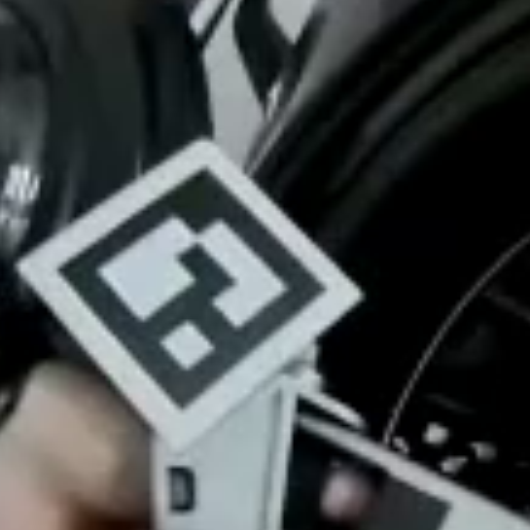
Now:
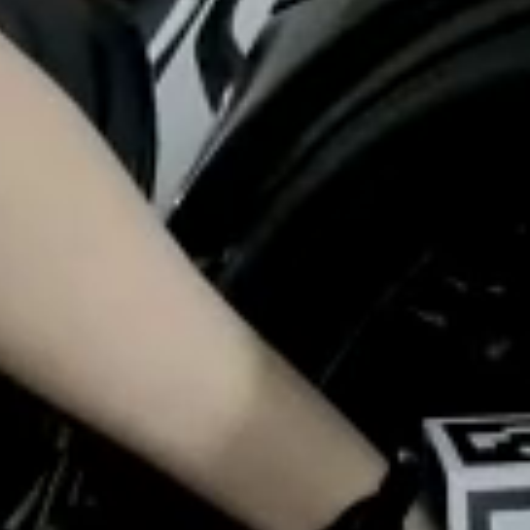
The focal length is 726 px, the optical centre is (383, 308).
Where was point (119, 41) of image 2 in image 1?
[163, 24]
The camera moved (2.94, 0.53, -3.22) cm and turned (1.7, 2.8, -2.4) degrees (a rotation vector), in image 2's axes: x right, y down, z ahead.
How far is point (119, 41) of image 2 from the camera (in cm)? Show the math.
In image 1: (163, 24)
Lens distortion: too large to triangulate
Depth by eye ~ 45.2 cm
